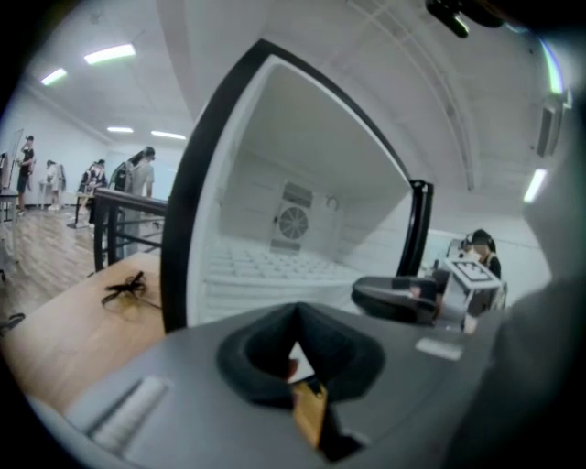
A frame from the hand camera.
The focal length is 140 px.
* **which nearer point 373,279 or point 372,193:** point 373,279
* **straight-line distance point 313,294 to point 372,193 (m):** 0.35
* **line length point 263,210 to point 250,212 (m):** 0.03
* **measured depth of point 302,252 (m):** 0.38
